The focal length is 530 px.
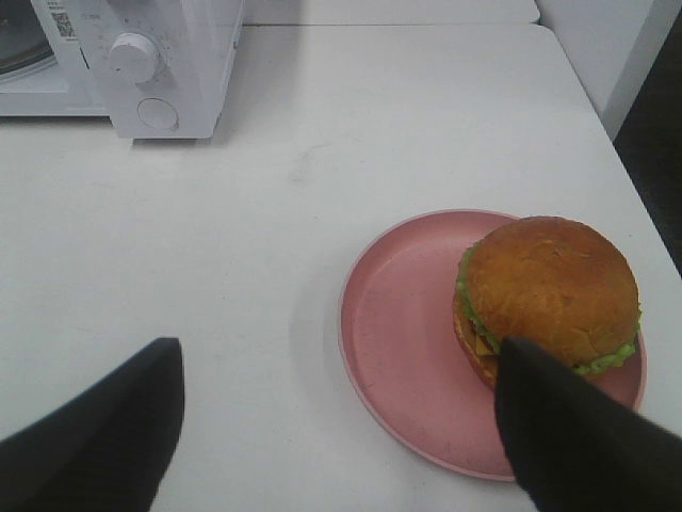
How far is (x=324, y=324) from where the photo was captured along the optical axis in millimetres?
400

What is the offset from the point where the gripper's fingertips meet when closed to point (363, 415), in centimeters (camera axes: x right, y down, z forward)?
(1.5, 8.8, 23.5)

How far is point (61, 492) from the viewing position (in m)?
0.07

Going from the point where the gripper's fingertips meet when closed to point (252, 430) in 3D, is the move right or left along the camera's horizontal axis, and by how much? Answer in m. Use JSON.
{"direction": "left", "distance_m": 0.059}

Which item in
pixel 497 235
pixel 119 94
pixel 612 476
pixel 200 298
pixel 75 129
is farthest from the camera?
pixel 75 129

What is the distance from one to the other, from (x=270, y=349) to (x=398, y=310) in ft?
0.32

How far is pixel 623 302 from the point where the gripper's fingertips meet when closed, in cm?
23.5

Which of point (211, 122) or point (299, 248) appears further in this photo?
point (211, 122)

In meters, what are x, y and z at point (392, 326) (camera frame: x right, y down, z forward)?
(0.037, 0.066, 0.387)

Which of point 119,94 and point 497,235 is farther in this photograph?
point 119,94

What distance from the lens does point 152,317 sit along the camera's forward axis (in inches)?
16.01

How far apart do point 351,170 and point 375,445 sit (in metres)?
0.26

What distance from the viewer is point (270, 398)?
1.194ft

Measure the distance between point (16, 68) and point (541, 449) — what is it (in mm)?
588

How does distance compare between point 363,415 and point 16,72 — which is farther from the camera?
point 16,72

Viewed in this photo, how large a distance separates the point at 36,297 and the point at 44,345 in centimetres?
4.6

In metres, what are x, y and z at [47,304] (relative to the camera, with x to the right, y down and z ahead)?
(-0.227, 0.053, 0.416)

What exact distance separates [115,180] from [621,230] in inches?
17.91

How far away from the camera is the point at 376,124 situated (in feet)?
1.81

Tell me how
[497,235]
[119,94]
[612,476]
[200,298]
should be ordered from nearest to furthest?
1. [612,476]
2. [497,235]
3. [200,298]
4. [119,94]

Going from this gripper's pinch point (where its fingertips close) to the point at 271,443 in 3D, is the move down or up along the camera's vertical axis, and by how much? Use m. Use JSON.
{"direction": "down", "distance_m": 0.102}

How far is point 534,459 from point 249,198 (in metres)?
0.41

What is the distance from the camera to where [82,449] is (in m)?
0.07

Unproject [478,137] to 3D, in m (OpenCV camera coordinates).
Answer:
(0.138, -0.099, 0.537)

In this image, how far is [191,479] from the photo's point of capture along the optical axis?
0.33 m

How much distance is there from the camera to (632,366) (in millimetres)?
344

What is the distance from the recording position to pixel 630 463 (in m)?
0.07
